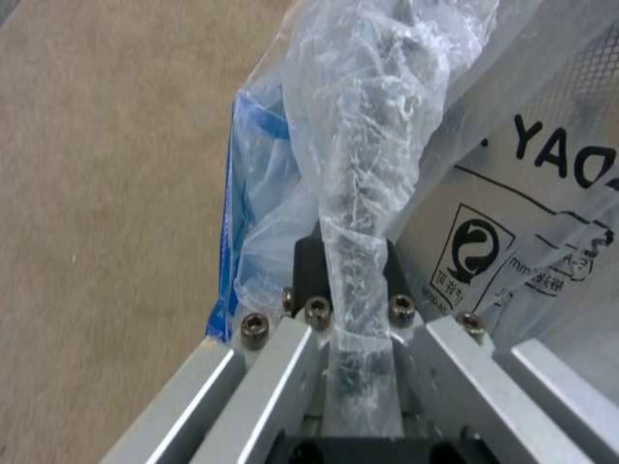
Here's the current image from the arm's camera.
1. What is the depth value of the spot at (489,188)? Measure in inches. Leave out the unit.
8.0
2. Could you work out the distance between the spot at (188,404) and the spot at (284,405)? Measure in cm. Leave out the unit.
2.1
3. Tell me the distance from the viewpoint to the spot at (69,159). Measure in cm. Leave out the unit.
47.0
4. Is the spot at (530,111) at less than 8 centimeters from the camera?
no
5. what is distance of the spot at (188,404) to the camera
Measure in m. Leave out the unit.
0.068
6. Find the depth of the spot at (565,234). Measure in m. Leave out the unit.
0.184
